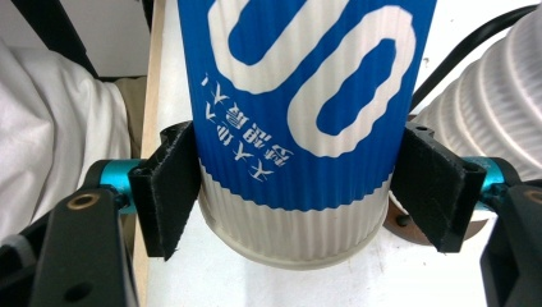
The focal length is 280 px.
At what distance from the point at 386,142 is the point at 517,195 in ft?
0.104

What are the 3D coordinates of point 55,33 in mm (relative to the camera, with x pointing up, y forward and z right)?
(175, 405, -316)

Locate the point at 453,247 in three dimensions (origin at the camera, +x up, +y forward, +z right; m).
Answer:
(-0.027, 0.078, 0.052)

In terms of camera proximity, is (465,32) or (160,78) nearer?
(160,78)

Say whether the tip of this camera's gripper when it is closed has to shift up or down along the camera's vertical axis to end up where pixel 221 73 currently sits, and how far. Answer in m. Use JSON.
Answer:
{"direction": "up", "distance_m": 0.026}

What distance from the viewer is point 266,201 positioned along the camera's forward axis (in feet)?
0.267

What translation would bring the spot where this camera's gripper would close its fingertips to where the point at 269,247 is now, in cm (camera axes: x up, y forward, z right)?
(-2.4, -2.2, -0.9)

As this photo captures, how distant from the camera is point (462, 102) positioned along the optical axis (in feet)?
0.437

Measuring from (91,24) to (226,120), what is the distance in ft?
4.186

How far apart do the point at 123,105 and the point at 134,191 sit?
0.978 ft

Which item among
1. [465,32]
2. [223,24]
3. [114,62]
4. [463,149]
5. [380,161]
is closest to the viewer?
[223,24]

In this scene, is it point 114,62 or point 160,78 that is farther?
point 114,62

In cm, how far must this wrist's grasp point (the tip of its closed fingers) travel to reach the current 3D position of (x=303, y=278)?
11.8

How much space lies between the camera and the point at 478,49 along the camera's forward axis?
0.288 meters

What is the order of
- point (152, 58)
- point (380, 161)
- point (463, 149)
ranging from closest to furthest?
point (380, 161) < point (463, 149) < point (152, 58)

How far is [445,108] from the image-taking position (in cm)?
14.5

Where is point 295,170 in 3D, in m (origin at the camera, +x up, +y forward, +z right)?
(-0.005, 0.076, 0.007)

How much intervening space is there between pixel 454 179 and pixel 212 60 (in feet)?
0.221

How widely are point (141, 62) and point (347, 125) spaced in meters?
1.092

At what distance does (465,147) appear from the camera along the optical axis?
0.132 meters

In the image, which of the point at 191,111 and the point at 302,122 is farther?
the point at 191,111

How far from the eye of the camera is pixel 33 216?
223 mm

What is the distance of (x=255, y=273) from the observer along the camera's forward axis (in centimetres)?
19.5

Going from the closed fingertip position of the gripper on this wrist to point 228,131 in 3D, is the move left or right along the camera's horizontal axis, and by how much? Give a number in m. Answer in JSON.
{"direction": "left", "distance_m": 0.020}

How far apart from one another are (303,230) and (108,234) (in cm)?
5.2

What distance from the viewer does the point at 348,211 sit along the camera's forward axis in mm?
85

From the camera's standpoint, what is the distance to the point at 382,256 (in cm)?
20.4
